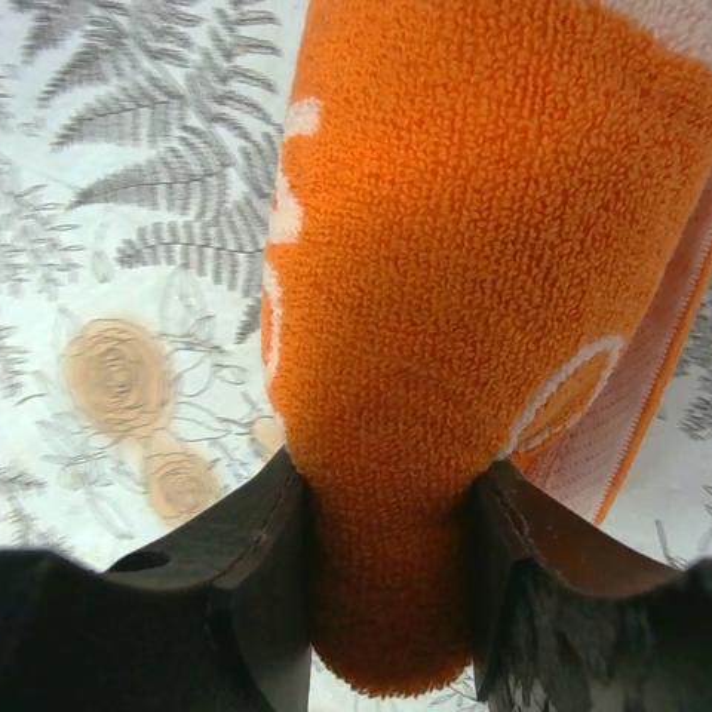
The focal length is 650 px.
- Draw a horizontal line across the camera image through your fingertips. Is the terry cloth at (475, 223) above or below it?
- In the camera image, the terry cloth at (475, 223) is above the fingertips.
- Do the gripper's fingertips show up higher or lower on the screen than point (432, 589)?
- The gripper's fingertips are higher in the photo.
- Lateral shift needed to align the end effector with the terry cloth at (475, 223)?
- I'd say 0.5 in to the right.
